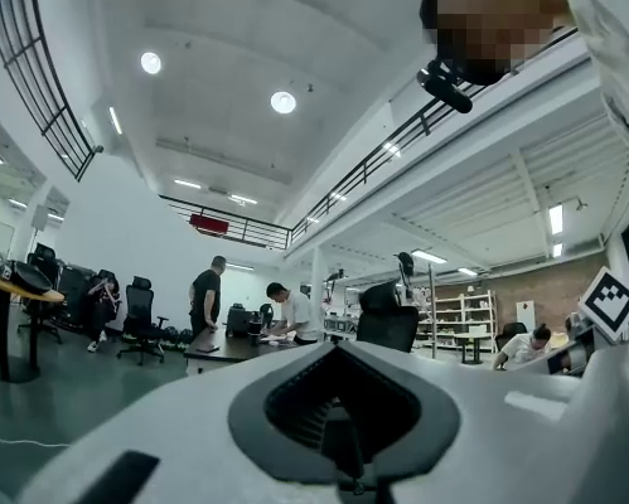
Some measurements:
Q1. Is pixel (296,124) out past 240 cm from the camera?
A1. Yes

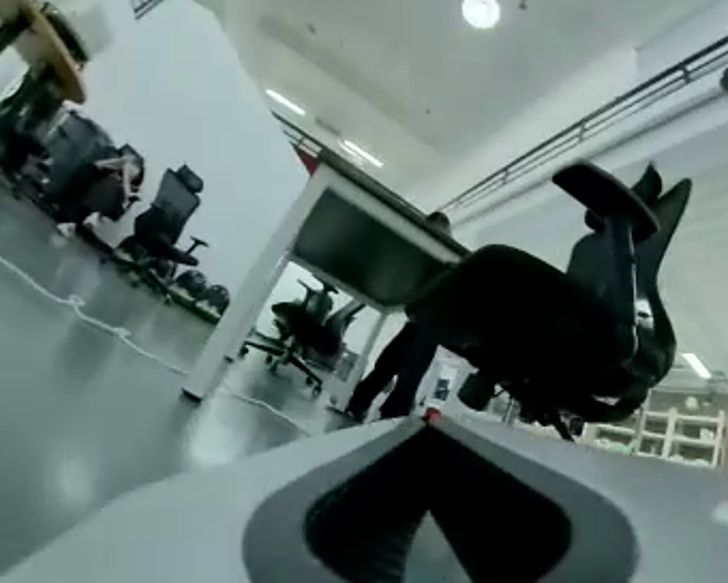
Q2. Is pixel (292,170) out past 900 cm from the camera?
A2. No

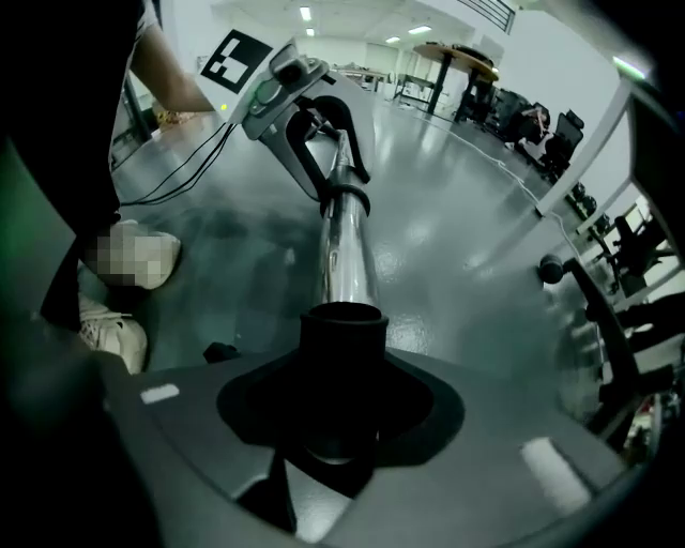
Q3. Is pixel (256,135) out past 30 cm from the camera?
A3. No

